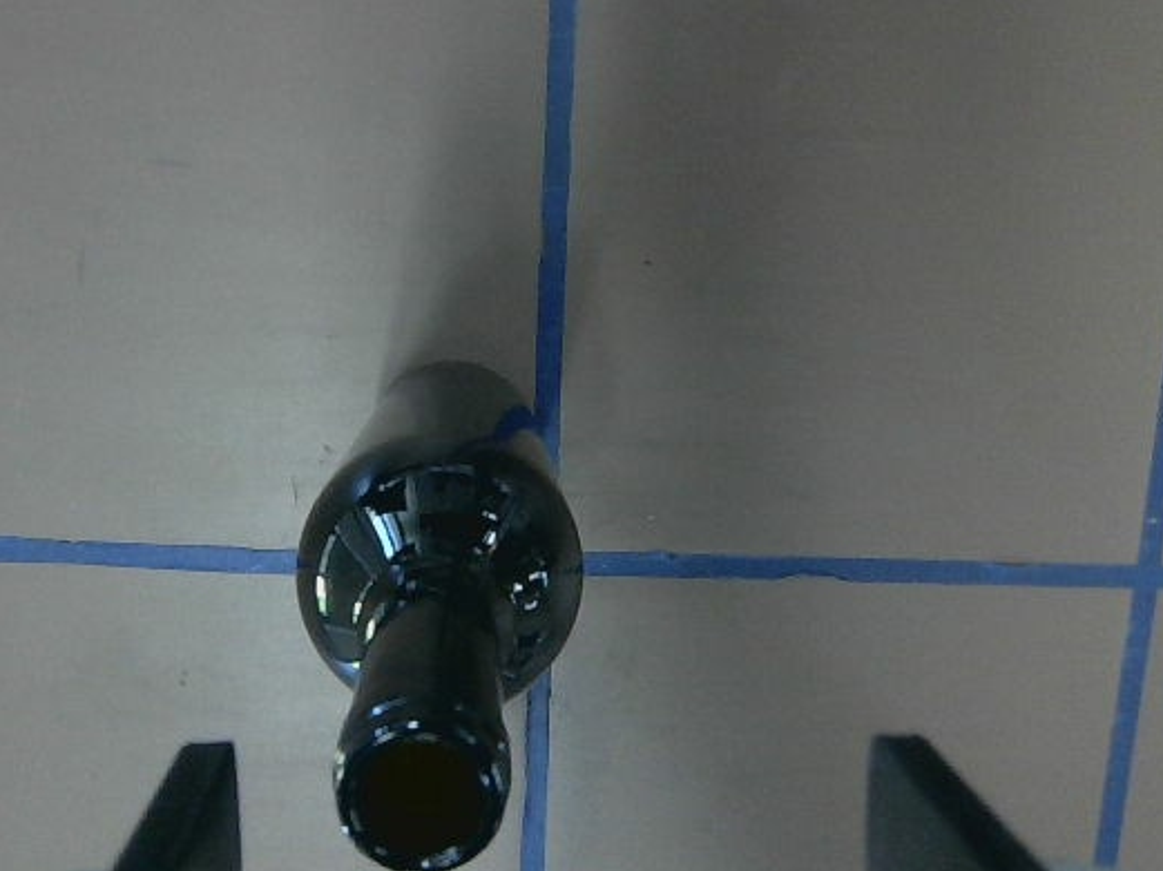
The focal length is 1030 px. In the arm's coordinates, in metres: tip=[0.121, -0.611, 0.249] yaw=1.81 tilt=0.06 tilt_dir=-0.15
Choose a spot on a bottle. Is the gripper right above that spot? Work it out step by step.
Bottle: pixel (438, 557)
Going straight down, the gripper lands at: (527, 580)
Offset right in the image ≈ -0.020 m
Offset up in the image ≈ 0.009 m
Image right, in the arm's axes = (cos(yaw), sin(yaw)) = (cos(1.81), sin(1.81)) = (-0.237, 0.972)
Image up, in the arm's axes = (-sin(yaw), cos(yaw)) = (-0.972, -0.237)
Move = offset right * image right + offset up * image up = -0.020 * (-0.237, 0.972) + 0.009 * (-0.972, -0.237) = (-0.004, -0.022) m
New position = tip + move = (0.121, -0.611) + (-0.004, -0.022) = (0.117, -0.633) m
Distance to move = sqrt((-0.004)^2 + (-0.022)^2) = 0.022 m
Lined up (within 0.02 m)? 0.022 >= 0.02, so no
